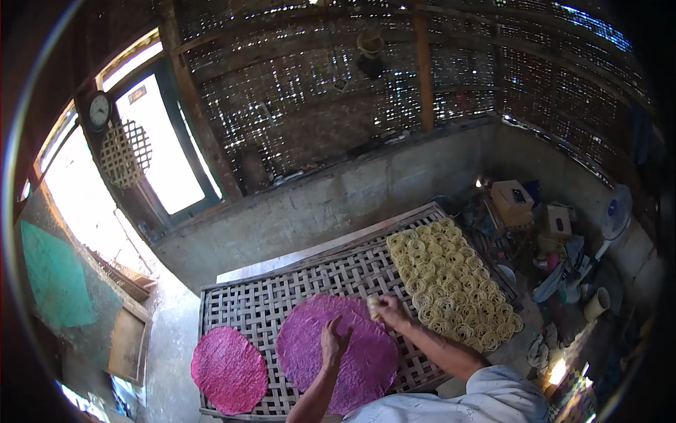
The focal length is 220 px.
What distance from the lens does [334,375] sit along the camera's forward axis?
0.41 meters

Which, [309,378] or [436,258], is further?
[436,258]

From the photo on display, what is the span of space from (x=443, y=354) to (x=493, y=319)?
1.010 feet

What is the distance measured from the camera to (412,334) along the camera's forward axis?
0.43 metres

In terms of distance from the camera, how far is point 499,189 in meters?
1.07

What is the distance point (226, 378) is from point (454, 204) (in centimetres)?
188.8

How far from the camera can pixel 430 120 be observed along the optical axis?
58.27 inches

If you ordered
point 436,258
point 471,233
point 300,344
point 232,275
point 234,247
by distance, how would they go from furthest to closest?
point 471,233 > point 234,247 > point 232,275 > point 436,258 > point 300,344

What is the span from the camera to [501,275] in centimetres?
60.7

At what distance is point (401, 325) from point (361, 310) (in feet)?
0.69

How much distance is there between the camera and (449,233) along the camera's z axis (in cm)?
79.3

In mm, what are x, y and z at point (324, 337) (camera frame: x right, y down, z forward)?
(-39, 340, 501)

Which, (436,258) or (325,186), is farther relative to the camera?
(325,186)

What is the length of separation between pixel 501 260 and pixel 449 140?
1.07 metres

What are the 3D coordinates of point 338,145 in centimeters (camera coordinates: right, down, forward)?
(-0.5, -41.7, 138.5)

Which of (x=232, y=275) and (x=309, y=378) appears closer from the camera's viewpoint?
(x=309, y=378)

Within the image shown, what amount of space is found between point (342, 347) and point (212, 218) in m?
1.07

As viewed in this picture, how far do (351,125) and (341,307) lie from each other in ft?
3.59

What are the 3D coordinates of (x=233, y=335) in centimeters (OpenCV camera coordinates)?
(-38.1, 45.7, 61.2)

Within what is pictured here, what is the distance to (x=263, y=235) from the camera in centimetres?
136.3

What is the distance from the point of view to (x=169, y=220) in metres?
1.01

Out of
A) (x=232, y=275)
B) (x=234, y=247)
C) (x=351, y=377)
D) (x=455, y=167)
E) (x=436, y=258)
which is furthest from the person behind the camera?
(x=455, y=167)

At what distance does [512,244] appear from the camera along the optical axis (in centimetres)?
129.4
